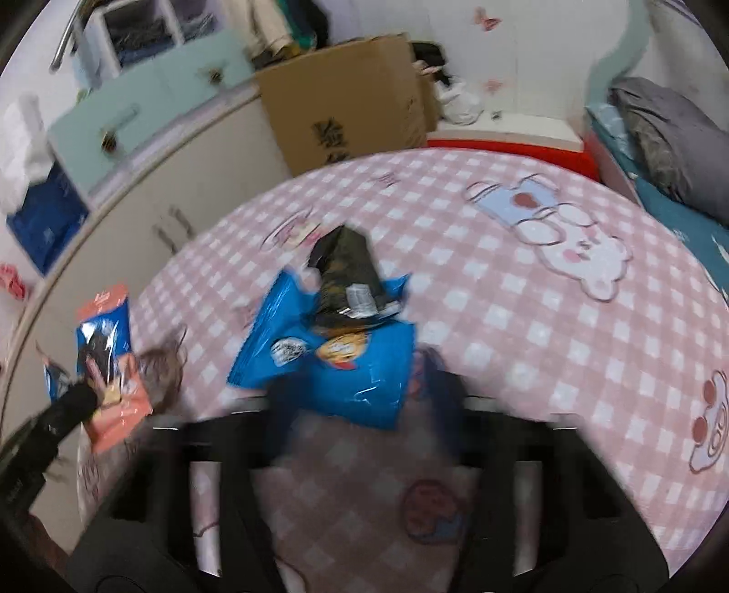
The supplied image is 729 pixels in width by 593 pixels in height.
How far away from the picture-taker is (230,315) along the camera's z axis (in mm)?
177

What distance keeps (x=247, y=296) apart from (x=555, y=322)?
0.19 metres

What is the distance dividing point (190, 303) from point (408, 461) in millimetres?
197

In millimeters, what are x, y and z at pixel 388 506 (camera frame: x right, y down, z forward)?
(9, 91, 87)

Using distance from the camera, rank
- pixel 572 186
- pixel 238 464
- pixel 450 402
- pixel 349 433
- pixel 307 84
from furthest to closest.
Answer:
pixel 307 84 → pixel 572 186 → pixel 349 433 → pixel 450 402 → pixel 238 464

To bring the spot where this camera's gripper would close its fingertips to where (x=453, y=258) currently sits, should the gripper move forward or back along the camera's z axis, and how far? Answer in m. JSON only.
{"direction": "forward", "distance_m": 0.034}

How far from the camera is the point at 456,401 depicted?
0.08m

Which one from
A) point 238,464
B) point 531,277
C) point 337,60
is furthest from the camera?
point 337,60

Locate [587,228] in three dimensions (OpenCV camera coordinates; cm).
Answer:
(15.5, -3.7, 14.9)

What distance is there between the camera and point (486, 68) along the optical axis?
949 millimetres

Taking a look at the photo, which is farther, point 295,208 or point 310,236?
point 295,208

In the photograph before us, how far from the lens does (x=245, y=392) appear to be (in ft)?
0.45

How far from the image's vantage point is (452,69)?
101.3cm

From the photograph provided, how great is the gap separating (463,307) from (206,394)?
6.17 inches

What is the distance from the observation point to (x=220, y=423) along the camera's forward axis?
0.222ft

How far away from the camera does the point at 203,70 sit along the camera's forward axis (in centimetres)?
60.3

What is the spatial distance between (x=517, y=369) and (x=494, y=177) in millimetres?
164

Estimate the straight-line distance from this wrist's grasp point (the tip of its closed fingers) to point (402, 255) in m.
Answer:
0.07

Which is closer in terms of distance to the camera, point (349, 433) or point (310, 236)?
point (349, 433)

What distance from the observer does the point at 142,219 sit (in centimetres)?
52.3

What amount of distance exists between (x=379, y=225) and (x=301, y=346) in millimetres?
106

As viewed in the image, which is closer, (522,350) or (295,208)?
(522,350)

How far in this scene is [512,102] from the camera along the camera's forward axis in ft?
3.38

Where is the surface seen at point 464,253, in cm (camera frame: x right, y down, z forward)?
(6.0, -1.7, 16.3)

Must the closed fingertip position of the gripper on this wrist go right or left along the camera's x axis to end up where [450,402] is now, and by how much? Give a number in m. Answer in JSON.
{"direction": "right", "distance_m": 0.027}

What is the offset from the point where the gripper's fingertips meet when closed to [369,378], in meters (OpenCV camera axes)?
(0.000, 0.004, -0.017)

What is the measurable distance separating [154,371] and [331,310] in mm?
155
